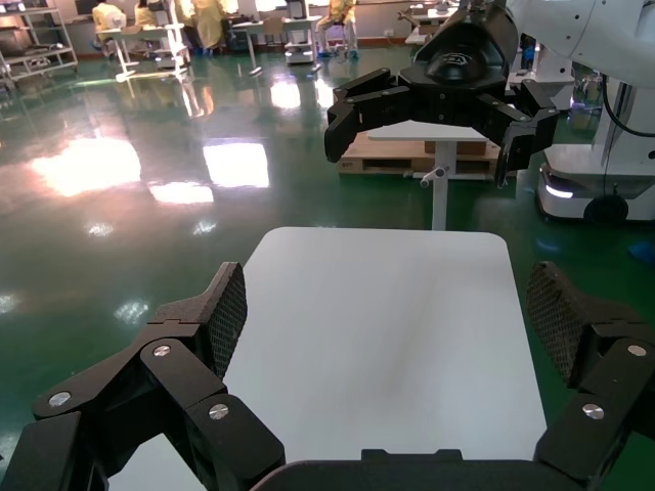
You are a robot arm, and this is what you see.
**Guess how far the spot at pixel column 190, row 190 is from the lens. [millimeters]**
~3151 mm

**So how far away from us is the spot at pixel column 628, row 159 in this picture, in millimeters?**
~2111 mm

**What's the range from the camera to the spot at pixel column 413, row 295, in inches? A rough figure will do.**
~30 in

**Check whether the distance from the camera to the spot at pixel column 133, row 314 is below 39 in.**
no

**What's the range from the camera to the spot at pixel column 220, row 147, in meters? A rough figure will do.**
~3.76 m

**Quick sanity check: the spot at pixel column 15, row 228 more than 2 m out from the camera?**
yes

